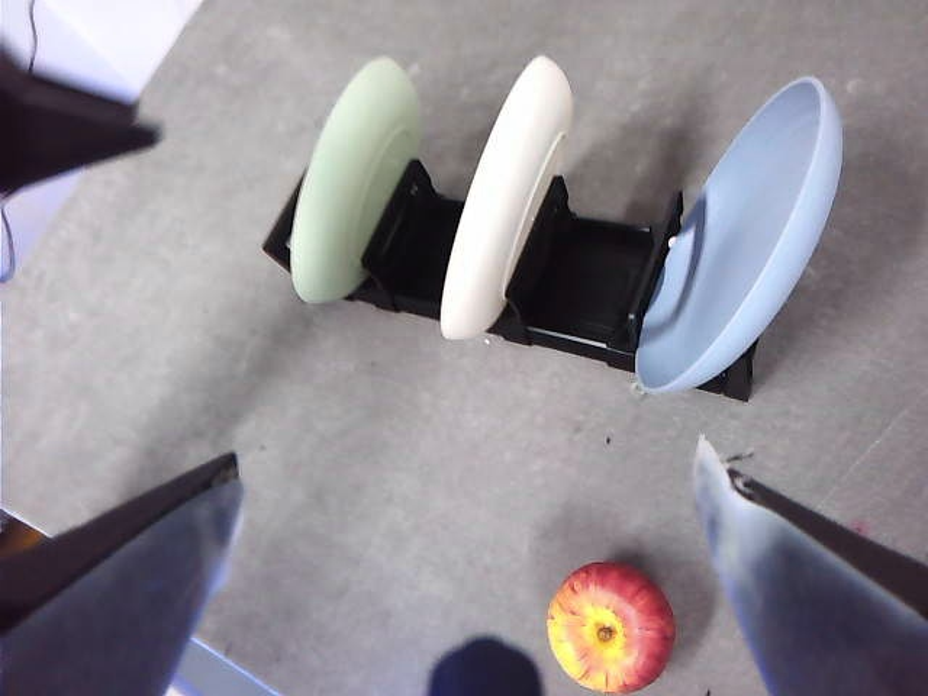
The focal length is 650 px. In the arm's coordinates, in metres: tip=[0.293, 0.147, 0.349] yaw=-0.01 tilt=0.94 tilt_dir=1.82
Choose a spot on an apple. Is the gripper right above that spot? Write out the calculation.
Apple: pixel (611, 616)
Spot straight below the gripper: (630, 631)
Gap right in the image ≈ -0.010 m
Gap up in the image ≈ 0.007 m
Image right, in the arm's axes = (cos(yaw), sin(yaw)) = (cos(-0.01), sin(-0.01)) = (1.000, -0.010)
Image up, in the arm's axes = (-sin(yaw), cos(yaw)) = (0.010, 1.000)
Move = gap right · image right + gap up · image up = -0.010 · (1.000, -0.010) + 0.007 · (0.010, 1.000) = (-0.010, 0.007) m
New position = tip + move = (0.293, 0.147) + (-0.010, 0.007) = (0.283, 0.154) m
Distance to move = √((-0.010)² + 0.007²) = 0.012 m
Lined up (within 0.02 m)? 0.012 < 0.02, so yes
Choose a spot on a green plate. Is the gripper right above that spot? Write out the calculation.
Green plate: pixel (369, 141)
Spot straight below the gripper: (630, 631)
Gap right in the image ≈ -0.135 m
Gap up in the image ≈ 0.309 m
Image right, in the arm's axes = (cos(yaw), sin(yaw)) = (cos(-0.01), sin(-0.01)) = (1.000, -0.010)
Image up, in the arm's axes = (-sin(yaw), cos(yaw)) = (0.010, 1.000)
Move = gap right · image right + gap up · image up = -0.135 · (1.000, -0.010) + 0.309 · (0.010, 1.000) = (-0.132, 0.310) m
New position = tip + move = (0.293, 0.147) + (-0.132, 0.310) = (0.161, 0.457) m
Distance to move = √((-0.132)² + 0.310²) = 0.337 m
Lined up (within 0.02 m)? 0.337 ≥ 0.02, so no
